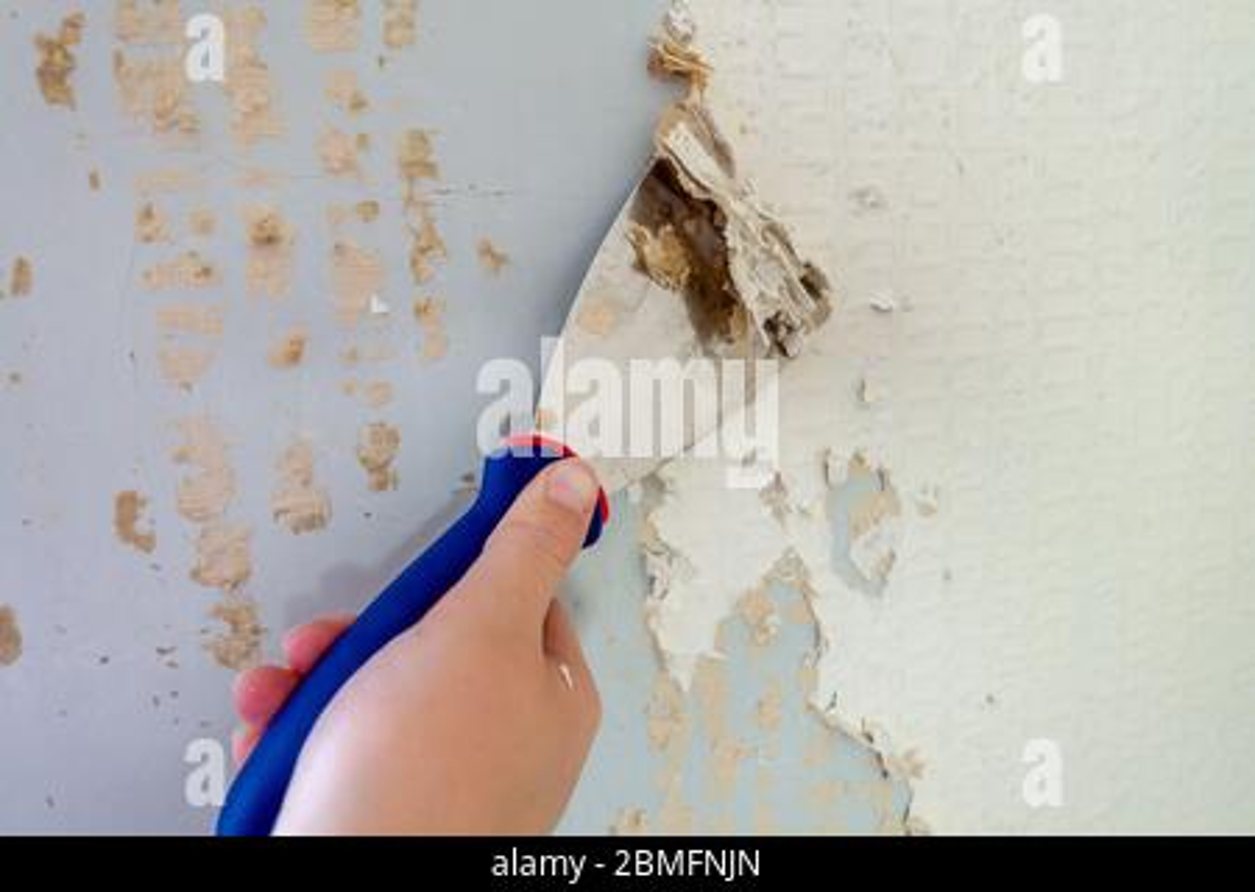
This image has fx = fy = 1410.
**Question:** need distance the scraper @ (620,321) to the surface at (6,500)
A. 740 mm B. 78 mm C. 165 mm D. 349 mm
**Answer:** C

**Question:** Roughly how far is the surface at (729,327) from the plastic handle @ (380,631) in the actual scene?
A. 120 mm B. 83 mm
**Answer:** A

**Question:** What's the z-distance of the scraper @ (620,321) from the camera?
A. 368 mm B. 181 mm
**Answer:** A

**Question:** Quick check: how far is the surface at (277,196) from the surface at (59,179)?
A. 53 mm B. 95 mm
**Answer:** A

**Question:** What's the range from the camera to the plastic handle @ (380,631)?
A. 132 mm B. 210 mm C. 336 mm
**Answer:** C

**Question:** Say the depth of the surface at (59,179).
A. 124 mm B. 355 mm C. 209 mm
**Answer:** B

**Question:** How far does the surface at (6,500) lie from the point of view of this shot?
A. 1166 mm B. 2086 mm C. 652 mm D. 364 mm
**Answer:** D

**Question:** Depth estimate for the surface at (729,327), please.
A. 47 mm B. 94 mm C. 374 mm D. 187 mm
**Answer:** C

